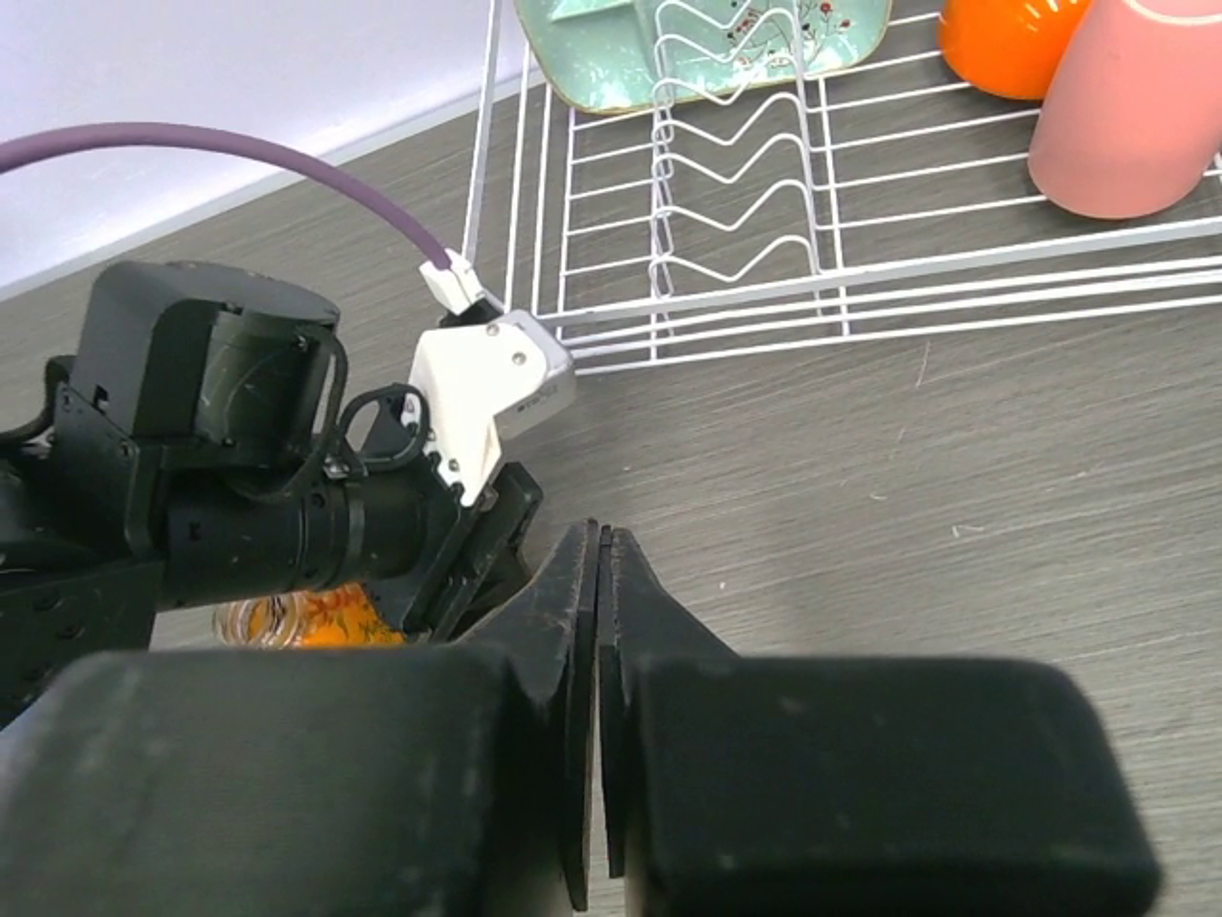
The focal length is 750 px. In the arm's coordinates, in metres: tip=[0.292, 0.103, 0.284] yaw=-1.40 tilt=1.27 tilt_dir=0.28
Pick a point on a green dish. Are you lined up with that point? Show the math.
Green dish: pixel (728, 46)
Where the gripper would land if lowered straight down: (785, 677)
Error right in the image: about 0.003 m
Error up in the image: about 0.376 m
Image right, in the arm's axes = (cos(yaw), sin(yaw)) = (cos(-1.40), sin(-1.40)) = (0.170, -0.985)
Image up, in the arm's axes = (-sin(yaw), cos(yaw)) = (0.985, 0.170)
Move = error right * image right + error up * image up = 0.003 * (0.170, -0.985) + 0.376 * (0.985, 0.170) = (0.371, 0.061) m
Goal = tip + move = (0.292, 0.103) + (0.371, 0.061) = (0.663, 0.164) m
Distance to move = sqrt(0.371^2 + 0.061^2) = 0.376 m
Lined up (within 0.02 m)? 0.376 >= 0.02, so no
